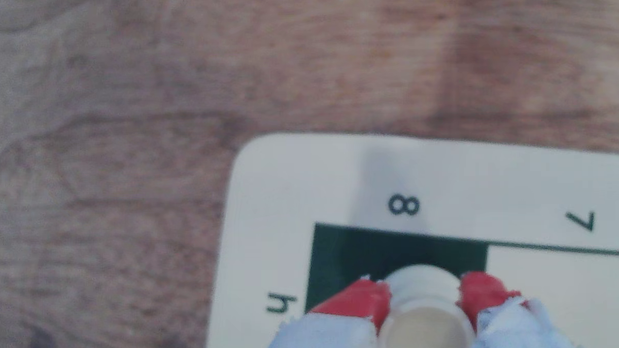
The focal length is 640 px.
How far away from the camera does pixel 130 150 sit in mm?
153

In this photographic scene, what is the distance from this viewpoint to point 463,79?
5.34 inches

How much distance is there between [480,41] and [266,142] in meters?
0.053

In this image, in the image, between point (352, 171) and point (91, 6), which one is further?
point (91, 6)

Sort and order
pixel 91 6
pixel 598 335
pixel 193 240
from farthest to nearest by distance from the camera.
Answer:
1. pixel 91 6
2. pixel 193 240
3. pixel 598 335

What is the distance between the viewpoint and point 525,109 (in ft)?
0.431

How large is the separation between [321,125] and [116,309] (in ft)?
0.223

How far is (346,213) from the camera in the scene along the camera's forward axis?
136mm

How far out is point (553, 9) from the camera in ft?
0.437

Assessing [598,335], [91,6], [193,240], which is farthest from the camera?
[91,6]

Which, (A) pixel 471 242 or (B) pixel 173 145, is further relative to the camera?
(B) pixel 173 145

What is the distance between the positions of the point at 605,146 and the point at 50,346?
0.147 meters

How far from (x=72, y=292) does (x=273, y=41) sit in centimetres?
8.2

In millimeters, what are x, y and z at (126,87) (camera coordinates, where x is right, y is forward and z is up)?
(-48, 157, 22)

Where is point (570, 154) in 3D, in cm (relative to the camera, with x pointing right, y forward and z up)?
(5.5, 12.6, 0.4)

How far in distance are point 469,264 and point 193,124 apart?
0.235 ft

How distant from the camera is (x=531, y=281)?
0.405 ft

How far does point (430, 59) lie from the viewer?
13.8 cm

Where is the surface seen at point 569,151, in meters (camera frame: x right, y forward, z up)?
(0.055, 0.126, 0.005)

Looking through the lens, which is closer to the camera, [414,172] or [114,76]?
[414,172]

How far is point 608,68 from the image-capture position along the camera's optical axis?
128 millimetres

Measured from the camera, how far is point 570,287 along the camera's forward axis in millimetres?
121

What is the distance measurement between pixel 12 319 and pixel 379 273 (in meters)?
0.106
